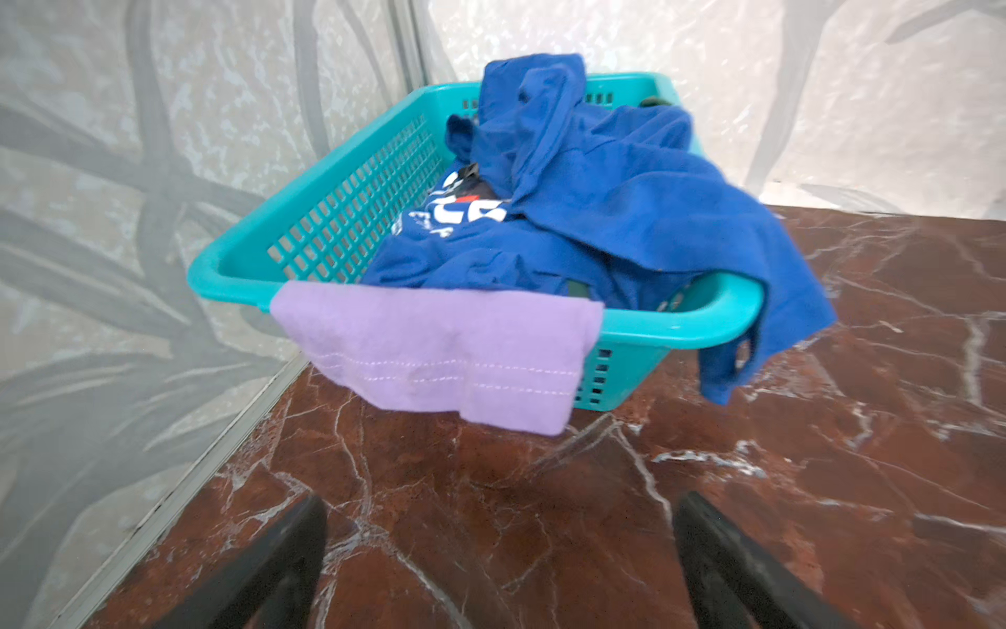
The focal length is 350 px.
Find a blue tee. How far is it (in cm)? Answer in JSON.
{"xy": [626, 207], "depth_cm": 17.4}
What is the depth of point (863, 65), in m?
0.31
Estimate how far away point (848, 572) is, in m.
0.15
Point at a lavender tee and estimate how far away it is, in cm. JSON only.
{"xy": [435, 349], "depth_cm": 12.9}
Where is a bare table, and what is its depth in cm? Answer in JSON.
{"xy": [871, 435], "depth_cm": 19.3}
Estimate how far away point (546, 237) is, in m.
0.18
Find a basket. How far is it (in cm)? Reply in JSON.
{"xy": [337, 218], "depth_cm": 26.4}
